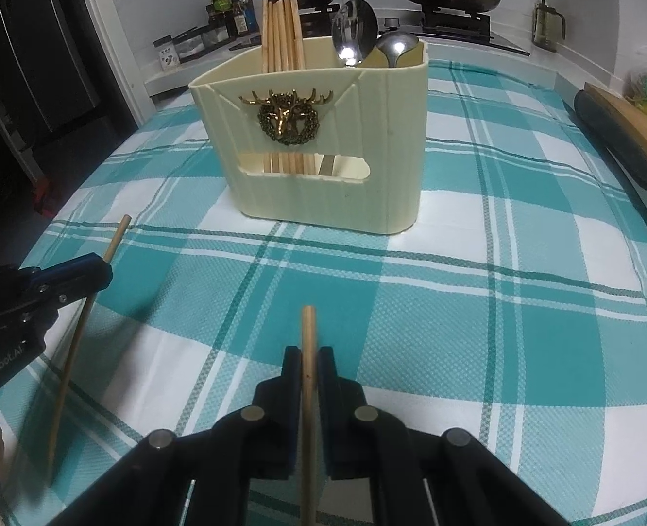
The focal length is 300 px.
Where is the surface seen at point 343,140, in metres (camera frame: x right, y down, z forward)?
(0.012, -0.072, 0.164)

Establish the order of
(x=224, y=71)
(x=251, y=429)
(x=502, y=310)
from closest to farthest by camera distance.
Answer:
(x=251, y=429) < (x=502, y=310) < (x=224, y=71)

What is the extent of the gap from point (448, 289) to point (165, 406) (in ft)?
0.649

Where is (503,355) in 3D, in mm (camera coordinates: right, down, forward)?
(110, 54, 150)

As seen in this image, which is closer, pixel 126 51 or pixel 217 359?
pixel 217 359

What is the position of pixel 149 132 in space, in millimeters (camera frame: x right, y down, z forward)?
(-327, -254, 459)

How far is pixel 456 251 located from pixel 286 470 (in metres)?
0.185

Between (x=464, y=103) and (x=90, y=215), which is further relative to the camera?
(x=464, y=103)

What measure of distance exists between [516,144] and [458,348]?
27.3 cm

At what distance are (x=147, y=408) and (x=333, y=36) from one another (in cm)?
31.5

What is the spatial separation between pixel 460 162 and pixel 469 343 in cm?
19.0

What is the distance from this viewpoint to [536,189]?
23.2 cm

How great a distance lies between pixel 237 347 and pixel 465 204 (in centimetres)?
20.7

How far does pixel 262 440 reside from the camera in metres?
0.067

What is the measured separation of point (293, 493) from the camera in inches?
4.70

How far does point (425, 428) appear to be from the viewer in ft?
0.439

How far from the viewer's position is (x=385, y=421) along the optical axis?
0.225 ft

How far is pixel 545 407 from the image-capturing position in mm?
124

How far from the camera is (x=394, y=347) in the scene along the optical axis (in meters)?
0.165

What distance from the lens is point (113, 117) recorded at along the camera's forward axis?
25.54 inches

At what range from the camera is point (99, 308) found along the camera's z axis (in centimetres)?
21.0

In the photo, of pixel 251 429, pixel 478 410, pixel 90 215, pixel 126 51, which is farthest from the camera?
pixel 126 51

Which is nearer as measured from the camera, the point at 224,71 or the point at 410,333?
the point at 410,333
